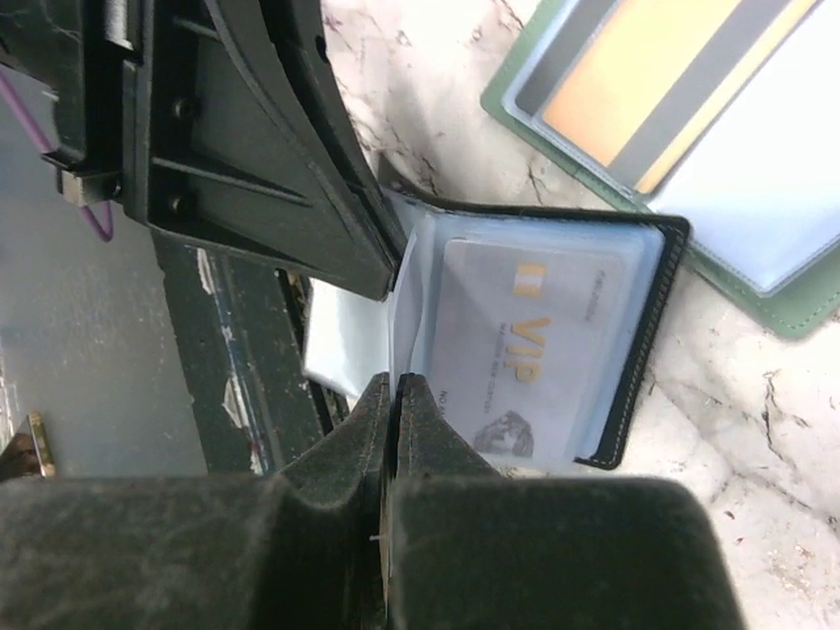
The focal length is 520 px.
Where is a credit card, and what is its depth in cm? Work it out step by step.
Position in the image: (529, 318)
Edges: (434, 339), (608, 362)
Size in pixels = √((608 - 434)² + (362 - 339)²) = 176 px
Physical size ≈ 5.6 cm
Distance = focal length × physical size / size in pixels = 520 × 5.6 / 176 = 16.5 cm
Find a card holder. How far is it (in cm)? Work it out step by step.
Position in the image: (456, 230)
Edges: (391, 302), (649, 352)
Size in pixels = √((649 - 391)² + (352 - 302)²) = 263 px
Physical size ≈ 8.3 cm
Distance = focal length × physical size / size in pixels = 520 × 8.3 / 263 = 16.4 cm
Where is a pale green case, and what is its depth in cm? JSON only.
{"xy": [806, 302], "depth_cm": 16.6}
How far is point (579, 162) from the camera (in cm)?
20.0
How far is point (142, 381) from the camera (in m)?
0.42
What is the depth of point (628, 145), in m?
0.19
